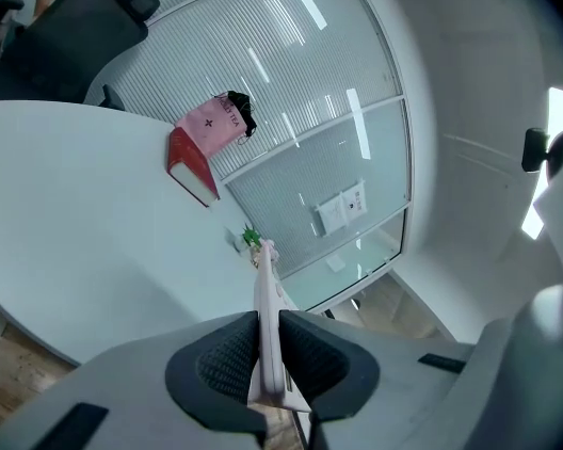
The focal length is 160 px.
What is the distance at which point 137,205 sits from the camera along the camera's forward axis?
189mm

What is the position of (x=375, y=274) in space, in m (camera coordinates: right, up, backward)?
(1.449, -0.736, -2.235)

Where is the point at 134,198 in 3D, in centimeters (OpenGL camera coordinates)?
(-22.3, 4.4, -19.0)

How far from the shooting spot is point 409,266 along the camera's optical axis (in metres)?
2.326

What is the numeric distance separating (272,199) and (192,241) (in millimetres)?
917

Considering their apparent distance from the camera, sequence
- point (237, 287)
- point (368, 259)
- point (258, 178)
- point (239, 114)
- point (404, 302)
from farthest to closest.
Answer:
point (404, 302) > point (368, 259) > point (258, 178) > point (239, 114) > point (237, 287)

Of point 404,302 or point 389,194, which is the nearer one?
point 389,194

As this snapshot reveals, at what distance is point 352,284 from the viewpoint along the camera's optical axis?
2263 millimetres

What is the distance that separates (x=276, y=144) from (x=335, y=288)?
2.014m

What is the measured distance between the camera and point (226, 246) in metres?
0.469

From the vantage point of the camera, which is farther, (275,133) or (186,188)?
(275,133)

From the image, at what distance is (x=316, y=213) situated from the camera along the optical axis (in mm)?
1360

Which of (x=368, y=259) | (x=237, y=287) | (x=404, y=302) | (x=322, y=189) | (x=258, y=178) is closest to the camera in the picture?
(x=237, y=287)

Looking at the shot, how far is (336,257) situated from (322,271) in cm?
23.5

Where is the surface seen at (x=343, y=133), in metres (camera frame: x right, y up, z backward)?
(0.470, 0.679, -1.097)

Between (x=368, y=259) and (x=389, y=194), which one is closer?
(x=389, y=194)

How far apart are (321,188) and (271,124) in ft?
1.985

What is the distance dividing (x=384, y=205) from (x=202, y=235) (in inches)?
70.41

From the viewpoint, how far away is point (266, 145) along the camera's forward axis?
0.976m

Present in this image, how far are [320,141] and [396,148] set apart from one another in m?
0.837

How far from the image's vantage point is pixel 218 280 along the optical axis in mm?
311

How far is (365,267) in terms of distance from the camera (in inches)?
85.18

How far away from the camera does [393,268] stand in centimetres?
242.5
